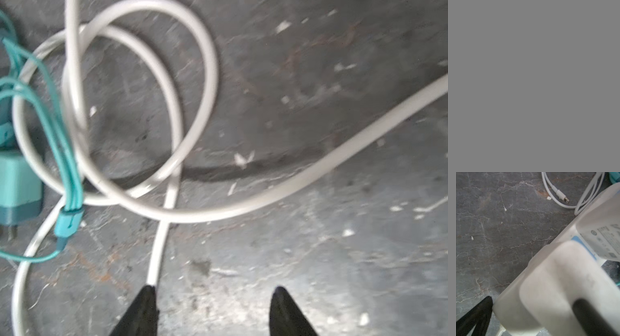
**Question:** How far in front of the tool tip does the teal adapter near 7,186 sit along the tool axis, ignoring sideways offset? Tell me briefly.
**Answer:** 0.098 m in the pointing direction.

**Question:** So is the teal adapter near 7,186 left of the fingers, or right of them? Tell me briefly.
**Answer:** Left, that's it.

